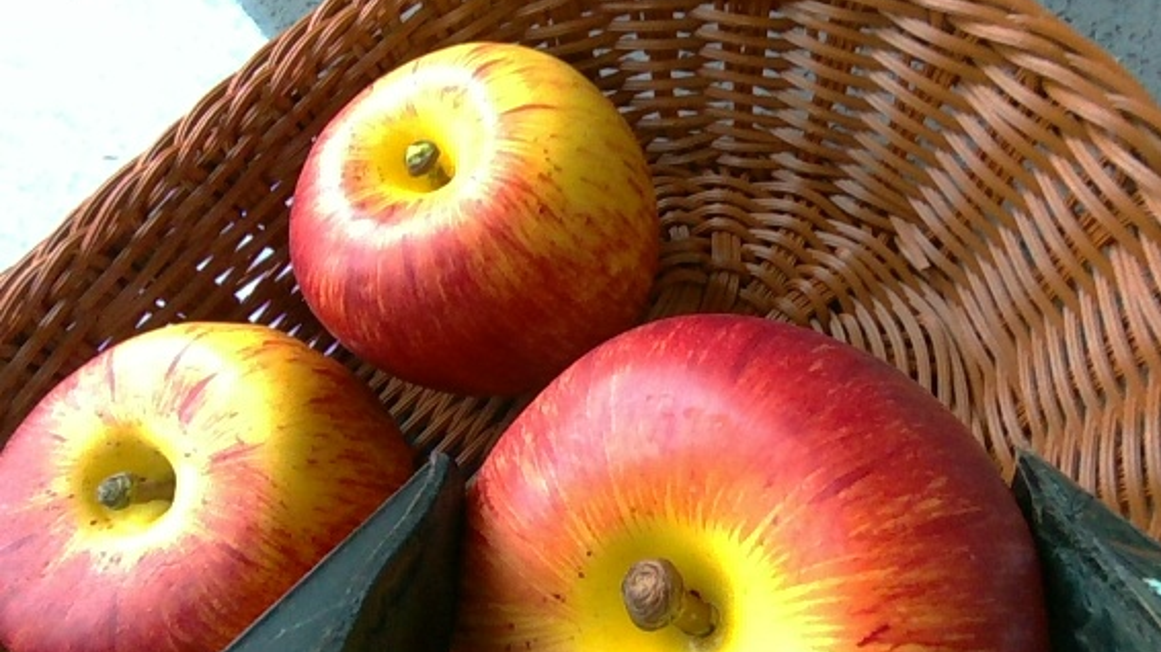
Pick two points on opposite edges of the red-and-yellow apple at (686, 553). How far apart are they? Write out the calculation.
Actual span ≈ 6.0 cm
Opposite edges: (466, 553), (1034, 553)
Span in pixels = 1034 − 466 = 568 px
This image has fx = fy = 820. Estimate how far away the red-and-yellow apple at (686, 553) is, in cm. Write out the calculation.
Distance = focal length × actual span / span in pixels = 820 × 6.0 / 568 = 8.7 cm
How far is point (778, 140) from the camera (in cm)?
22.0
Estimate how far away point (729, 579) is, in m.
0.082
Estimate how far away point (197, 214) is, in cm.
18.7
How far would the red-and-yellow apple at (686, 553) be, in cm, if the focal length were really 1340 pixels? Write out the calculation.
Distance = focal length × actual span / span in pixels = 1340 × 6.0 / 568 = 14.2 cm
